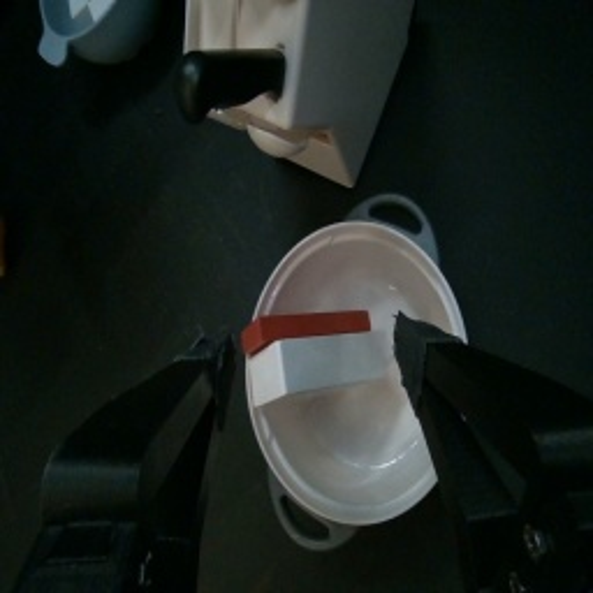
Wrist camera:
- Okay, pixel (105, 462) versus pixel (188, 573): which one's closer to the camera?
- Pixel (105, 462)
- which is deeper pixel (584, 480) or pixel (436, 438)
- Pixel (436, 438)
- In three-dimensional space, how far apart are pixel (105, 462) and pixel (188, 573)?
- Approximately 4.3cm
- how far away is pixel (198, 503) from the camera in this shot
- Approximately 10.6cm
